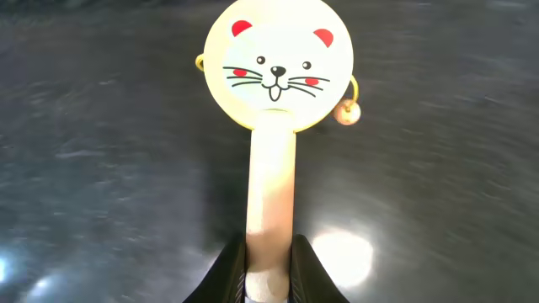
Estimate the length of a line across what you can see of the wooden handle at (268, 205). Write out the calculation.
Real size ≈ 1.5 cm
Opposite edges: (248, 205), (293, 207)
Size in the image = √((293 - 248)² + (207 - 205)²) = 45 px
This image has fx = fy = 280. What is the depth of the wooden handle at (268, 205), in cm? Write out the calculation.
Depth = focal length · real size / size in the image = 280 · 1.5 / 45 = 9.3 cm
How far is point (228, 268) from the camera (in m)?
0.071
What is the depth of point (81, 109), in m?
0.159
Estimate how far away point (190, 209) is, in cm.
15.7
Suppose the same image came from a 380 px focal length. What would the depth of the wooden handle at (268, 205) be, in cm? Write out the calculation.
Depth = focal length · real size / size in the image = 380 · 1.5 / 45 = 12.7 cm
